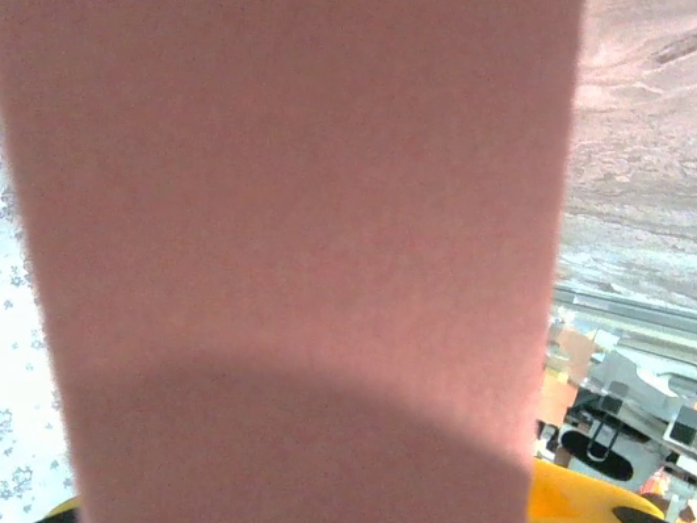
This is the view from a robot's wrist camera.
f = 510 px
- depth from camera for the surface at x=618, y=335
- 39.2 centimetres
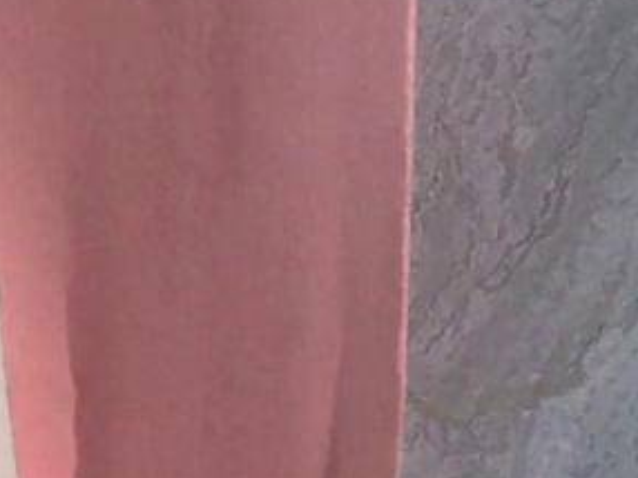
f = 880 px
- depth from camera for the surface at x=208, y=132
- 6.2 centimetres
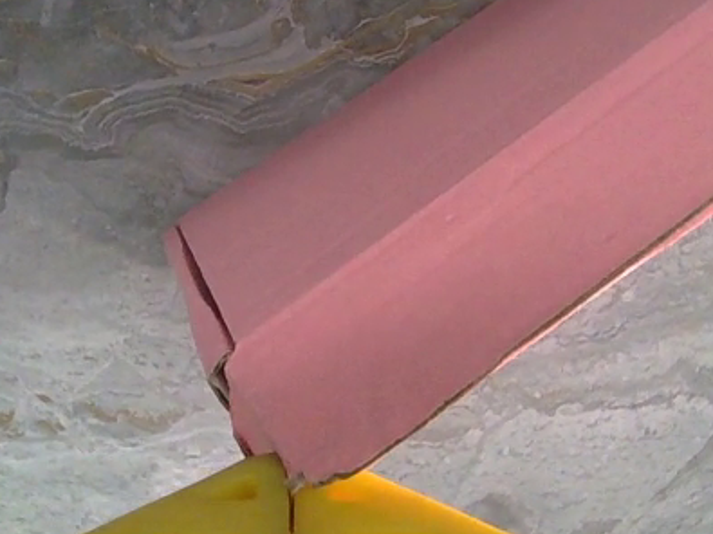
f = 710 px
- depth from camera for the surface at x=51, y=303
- 21.7 centimetres
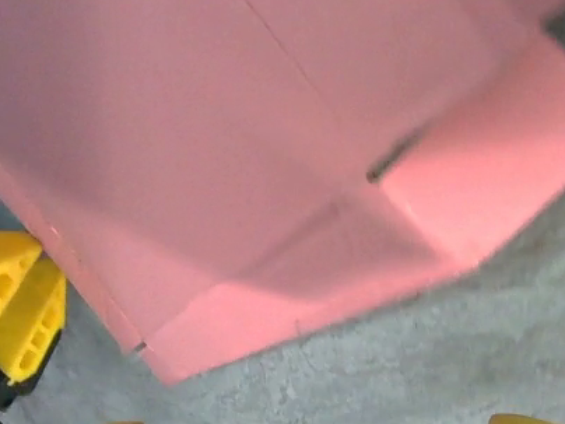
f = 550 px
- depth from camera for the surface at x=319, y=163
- 10.4 centimetres
